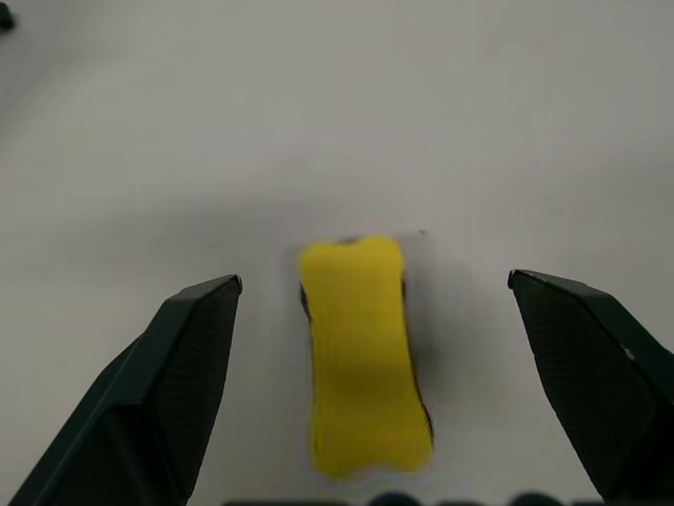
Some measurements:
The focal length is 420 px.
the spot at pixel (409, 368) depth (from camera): 11.8cm
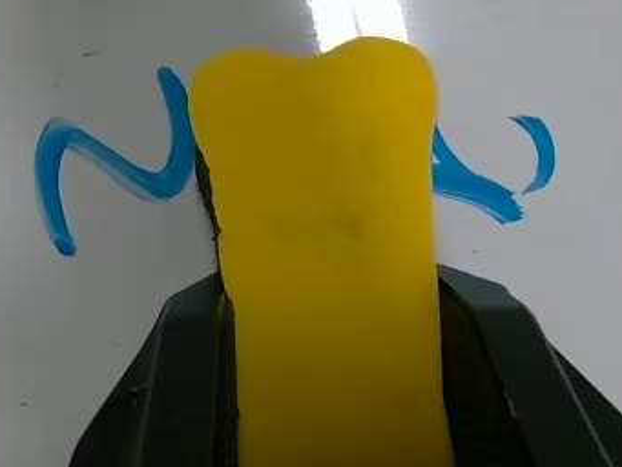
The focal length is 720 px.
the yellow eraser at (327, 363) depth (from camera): 8.2cm
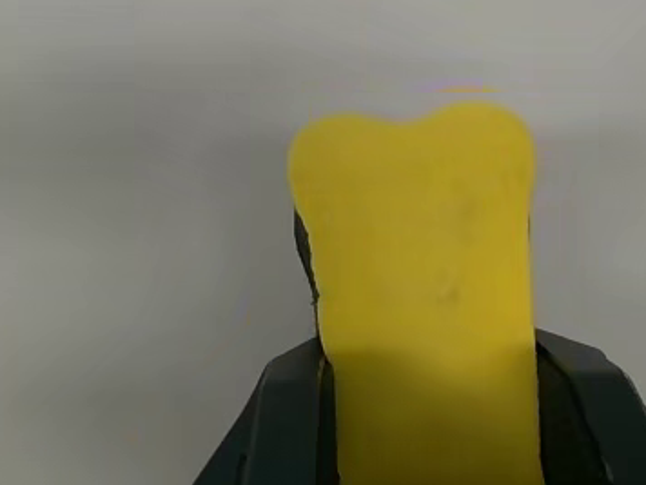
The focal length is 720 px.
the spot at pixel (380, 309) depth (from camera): 8.5cm
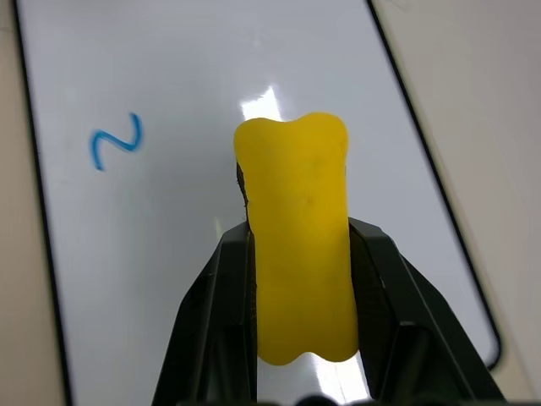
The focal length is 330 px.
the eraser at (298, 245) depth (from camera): 8.4cm
